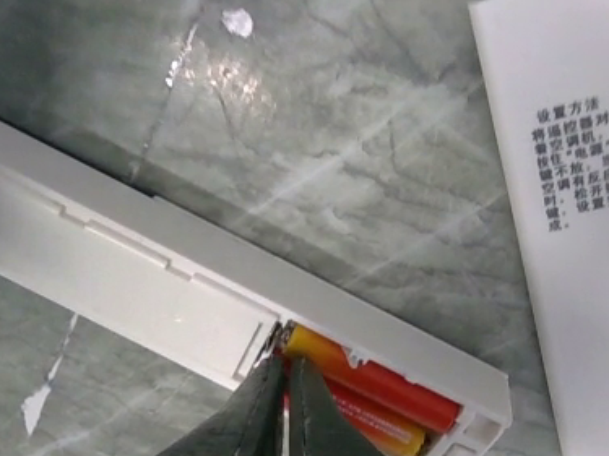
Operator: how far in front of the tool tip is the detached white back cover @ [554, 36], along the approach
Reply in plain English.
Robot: 3.5 cm from the fingertips.
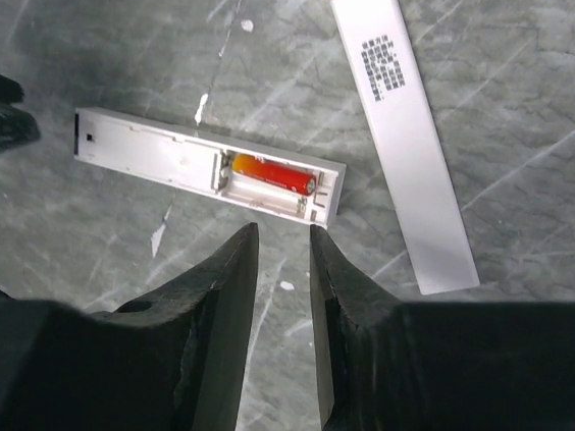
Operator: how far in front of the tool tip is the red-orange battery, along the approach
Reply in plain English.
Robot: 4.3 cm from the fingertips.
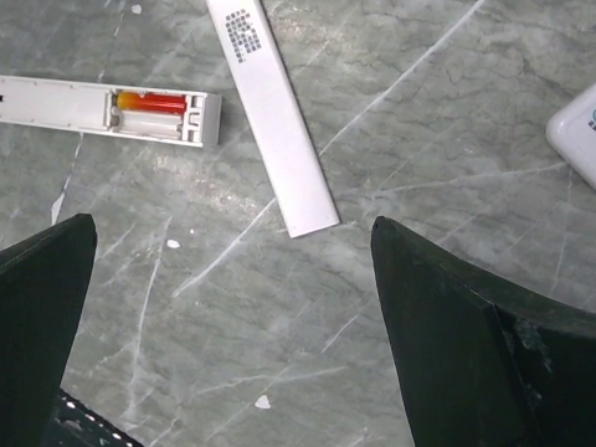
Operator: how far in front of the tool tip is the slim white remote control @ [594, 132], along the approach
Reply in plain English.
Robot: 6.2 cm from the fingertips.
